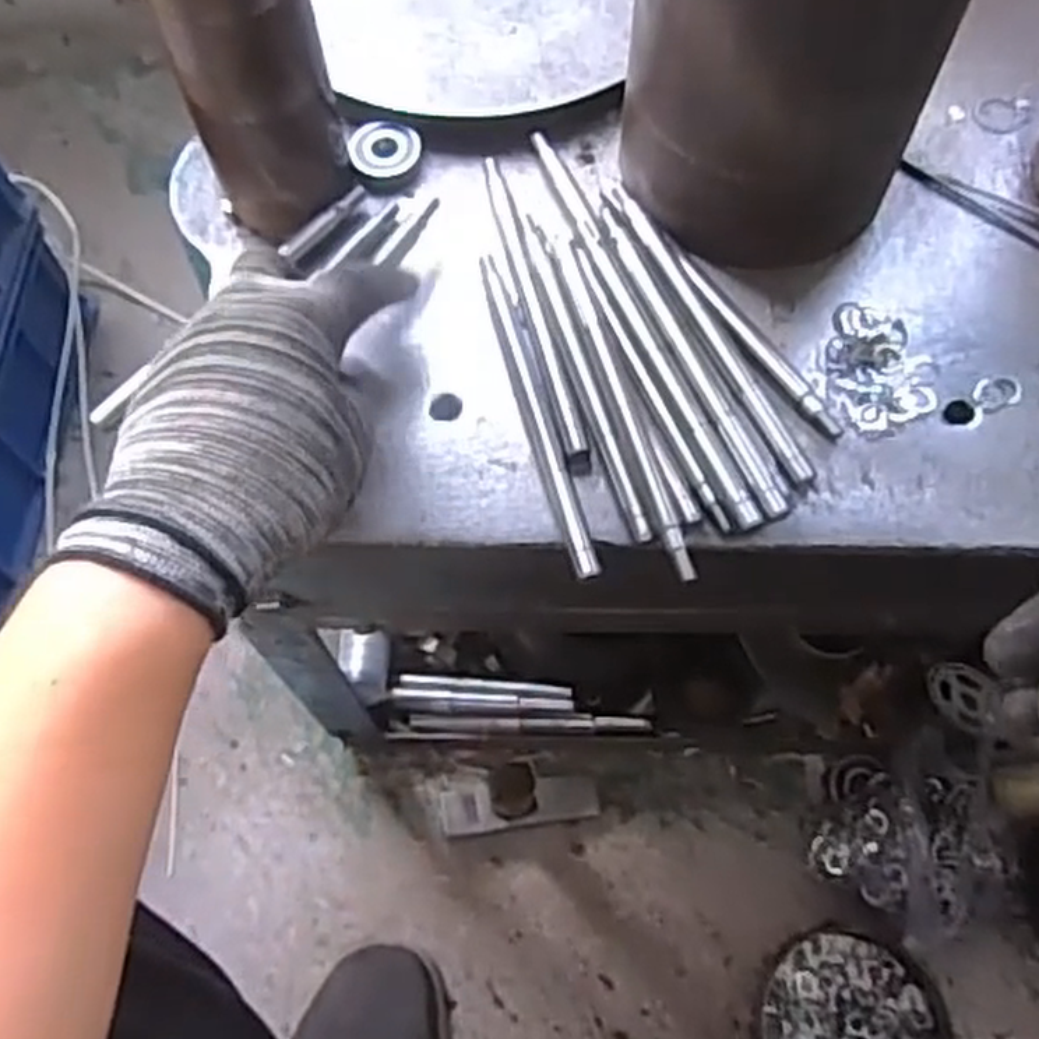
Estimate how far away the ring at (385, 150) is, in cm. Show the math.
Endpoints: (347, 154), (423, 154)
Physical span ≈ 3.8 cm
Apparent span = 423 - 347 = 76 px
Focal length ≈ 1090 px
Distance from the camera = focal length * physical span / apparent span = 1090 * 3.8 / 76 = 54.5 cm
